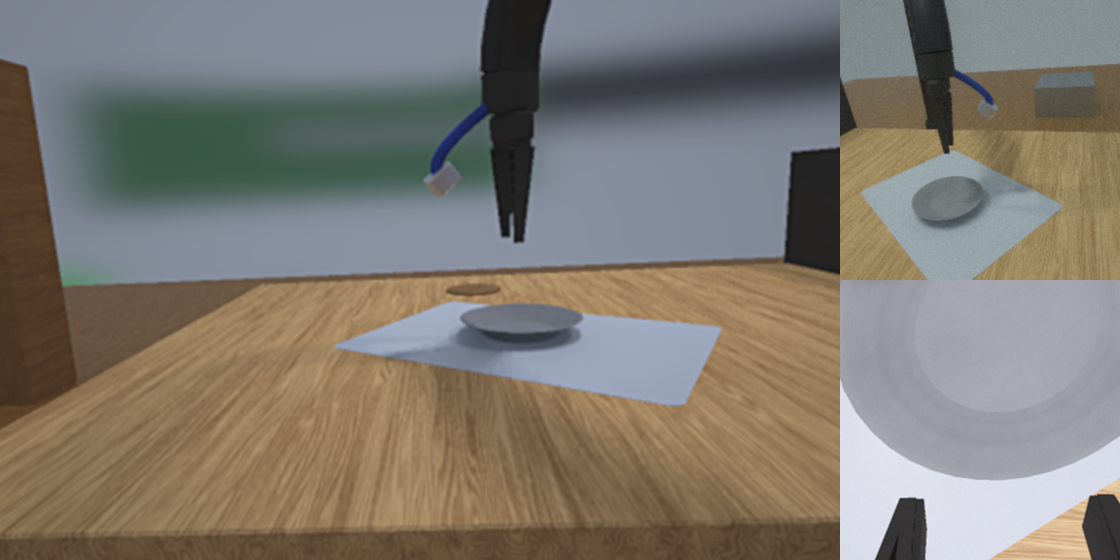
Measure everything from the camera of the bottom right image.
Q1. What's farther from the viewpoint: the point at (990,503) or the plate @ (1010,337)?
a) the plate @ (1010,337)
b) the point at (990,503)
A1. b)

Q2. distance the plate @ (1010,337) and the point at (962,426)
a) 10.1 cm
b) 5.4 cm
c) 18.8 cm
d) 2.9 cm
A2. b)

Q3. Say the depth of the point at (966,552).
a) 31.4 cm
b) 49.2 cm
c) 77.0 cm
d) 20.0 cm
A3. a)

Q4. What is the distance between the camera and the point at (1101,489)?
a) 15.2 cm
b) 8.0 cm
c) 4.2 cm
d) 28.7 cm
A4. d)

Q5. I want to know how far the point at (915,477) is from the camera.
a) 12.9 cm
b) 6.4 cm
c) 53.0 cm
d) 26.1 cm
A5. d)

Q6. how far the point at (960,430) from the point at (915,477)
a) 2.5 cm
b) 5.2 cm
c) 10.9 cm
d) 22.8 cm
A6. b)

